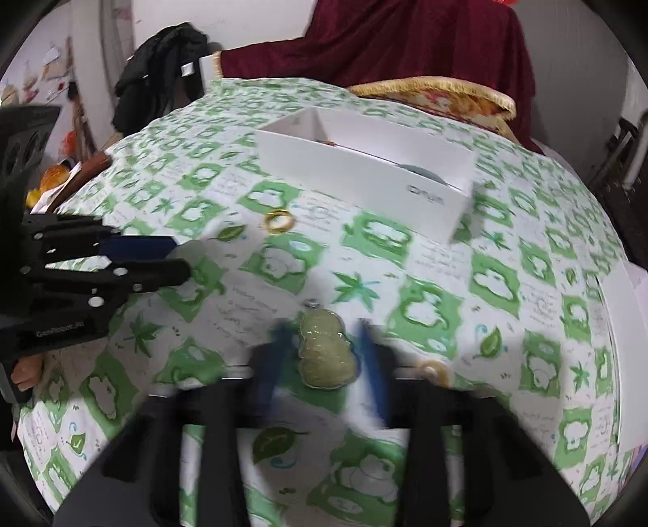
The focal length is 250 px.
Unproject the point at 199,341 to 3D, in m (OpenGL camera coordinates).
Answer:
(-0.066, -0.041, -0.118)

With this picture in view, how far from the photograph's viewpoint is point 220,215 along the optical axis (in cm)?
18.5

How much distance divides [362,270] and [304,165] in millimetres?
104

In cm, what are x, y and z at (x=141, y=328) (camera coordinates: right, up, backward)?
(-10.9, -3.8, -11.8)

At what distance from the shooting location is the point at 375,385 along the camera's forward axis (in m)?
0.08

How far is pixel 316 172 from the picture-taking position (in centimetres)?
19.2

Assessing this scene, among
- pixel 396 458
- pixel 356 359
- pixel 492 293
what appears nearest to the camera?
pixel 396 458

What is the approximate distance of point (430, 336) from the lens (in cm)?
12.3

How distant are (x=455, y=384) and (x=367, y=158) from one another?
14.9 cm

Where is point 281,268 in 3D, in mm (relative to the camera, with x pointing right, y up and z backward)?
(-25, -2, -153)

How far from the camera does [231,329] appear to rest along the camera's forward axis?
0.12 metres

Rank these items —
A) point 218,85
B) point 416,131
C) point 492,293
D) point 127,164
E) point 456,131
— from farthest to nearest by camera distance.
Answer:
point 218,85 > point 456,131 > point 127,164 > point 416,131 > point 492,293

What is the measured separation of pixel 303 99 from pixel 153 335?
47.4 cm

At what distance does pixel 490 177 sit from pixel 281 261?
26.1cm

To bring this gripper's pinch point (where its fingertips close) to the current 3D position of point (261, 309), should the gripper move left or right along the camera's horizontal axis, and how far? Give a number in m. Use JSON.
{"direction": "left", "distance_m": 0.035}

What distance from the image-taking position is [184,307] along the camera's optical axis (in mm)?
132

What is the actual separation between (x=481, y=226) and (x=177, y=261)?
23.3 cm

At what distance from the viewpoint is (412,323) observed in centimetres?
12.9

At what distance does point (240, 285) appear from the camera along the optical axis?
144mm

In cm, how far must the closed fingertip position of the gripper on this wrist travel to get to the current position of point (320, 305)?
1.6

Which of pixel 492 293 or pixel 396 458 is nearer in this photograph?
pixel 396 458

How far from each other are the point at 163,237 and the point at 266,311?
0.09 metres

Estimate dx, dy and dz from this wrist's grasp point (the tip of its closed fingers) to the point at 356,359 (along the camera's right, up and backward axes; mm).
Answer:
(16, -9, 15)

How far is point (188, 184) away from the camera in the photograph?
0.22m

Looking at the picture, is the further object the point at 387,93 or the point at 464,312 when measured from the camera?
the point at 387,93

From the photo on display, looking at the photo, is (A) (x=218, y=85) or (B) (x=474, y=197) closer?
(B) (x=474, y=197)

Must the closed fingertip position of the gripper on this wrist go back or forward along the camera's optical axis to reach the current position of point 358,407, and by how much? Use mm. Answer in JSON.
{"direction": "back", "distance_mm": 29}
